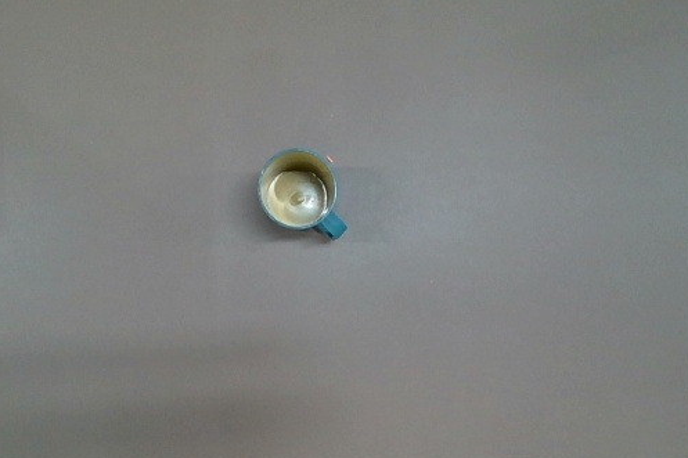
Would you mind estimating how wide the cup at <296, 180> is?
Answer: A grasp on the cup at <296, 180> requires a jaw opening of about 8.8 cm.
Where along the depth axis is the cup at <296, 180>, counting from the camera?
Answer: In this image, the depth of the cup at <296, 180> is roughly 64.6 cm.
